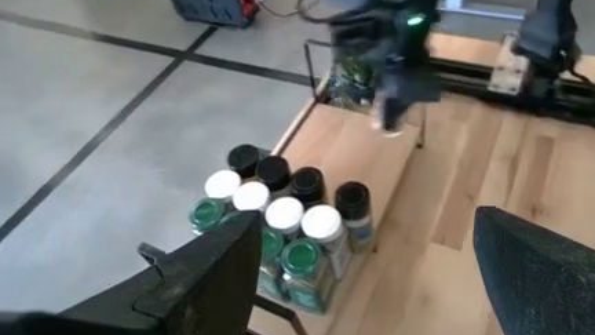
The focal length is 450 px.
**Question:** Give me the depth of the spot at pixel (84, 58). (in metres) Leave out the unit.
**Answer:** 2.70

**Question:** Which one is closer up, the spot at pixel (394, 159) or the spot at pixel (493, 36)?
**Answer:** spot at pixel (394, 159)

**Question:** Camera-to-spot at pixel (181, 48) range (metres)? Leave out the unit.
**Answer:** 2.60

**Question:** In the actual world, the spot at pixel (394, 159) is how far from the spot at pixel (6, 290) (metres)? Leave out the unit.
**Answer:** 1.65

